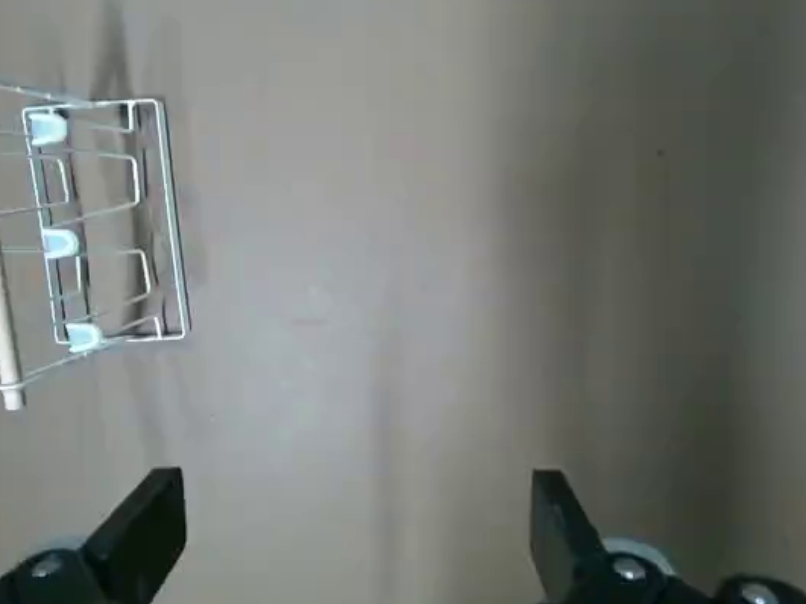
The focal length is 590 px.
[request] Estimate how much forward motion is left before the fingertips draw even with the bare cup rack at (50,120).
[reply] around 27.5 cm
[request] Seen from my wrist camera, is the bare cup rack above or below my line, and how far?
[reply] up 13.6 cm
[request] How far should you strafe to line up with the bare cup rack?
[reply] left 24.0 cm
